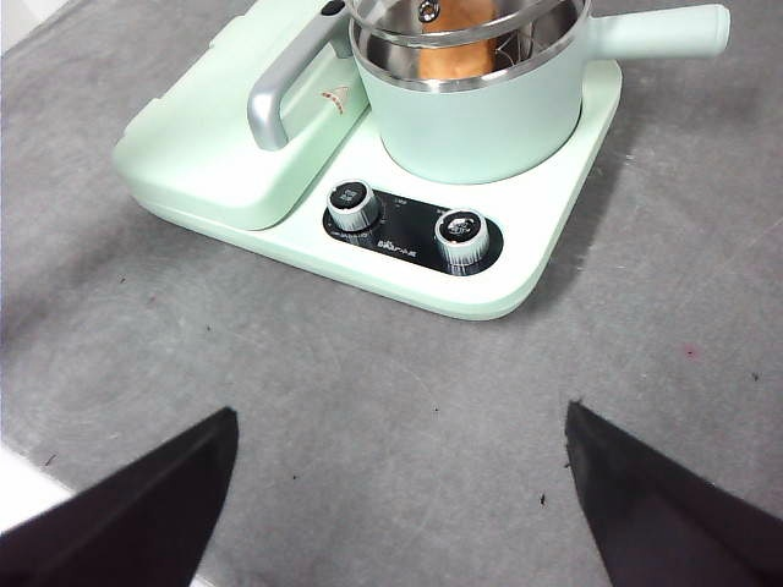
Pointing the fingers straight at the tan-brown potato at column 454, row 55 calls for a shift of 3cm to the right and 8cm up.
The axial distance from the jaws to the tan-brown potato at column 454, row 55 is 27cm.
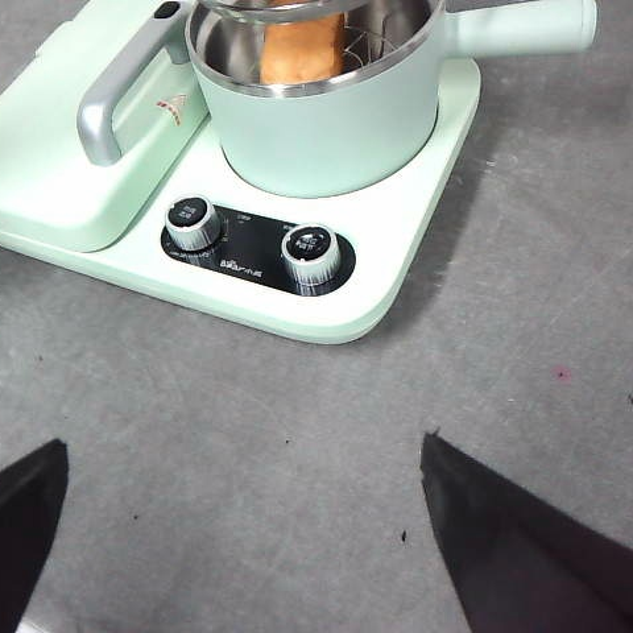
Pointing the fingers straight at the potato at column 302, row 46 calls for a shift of 3cm to the right and 9cm up.
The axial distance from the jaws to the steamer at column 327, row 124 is 25cm.
